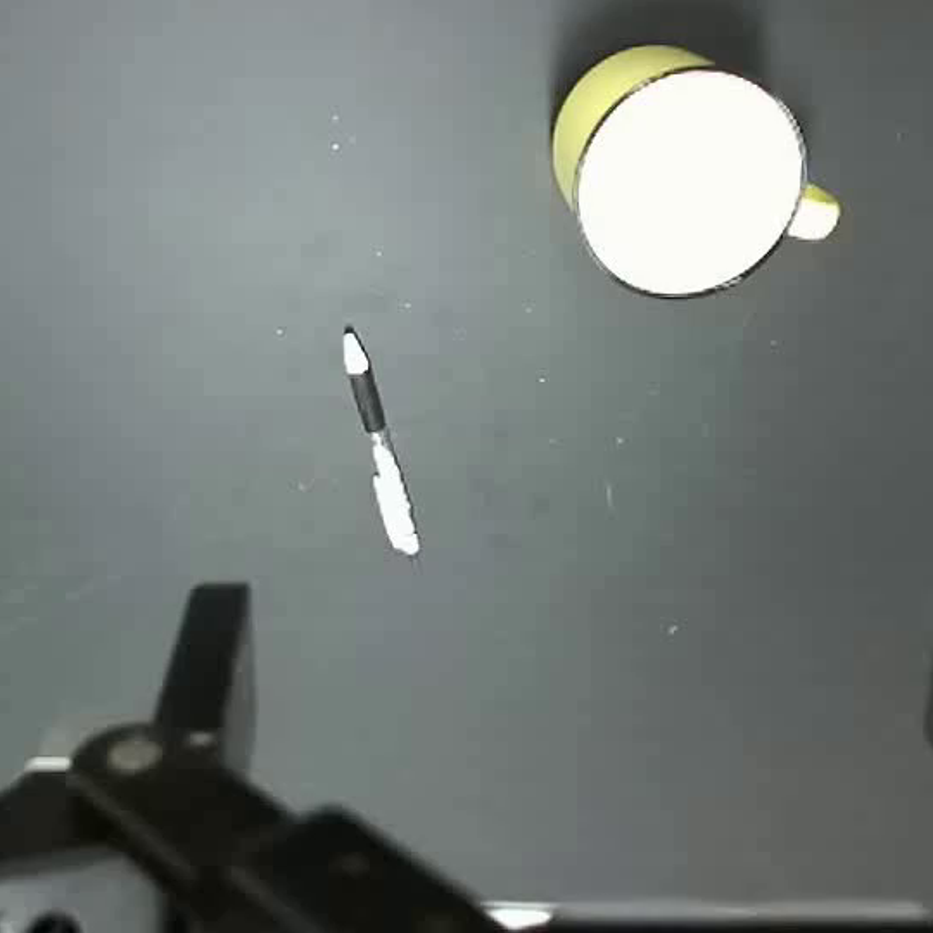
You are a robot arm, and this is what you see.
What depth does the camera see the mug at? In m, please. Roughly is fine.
~0.52 meters

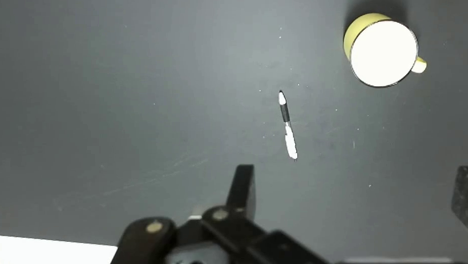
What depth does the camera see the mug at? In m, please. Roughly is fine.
~0.51 meters

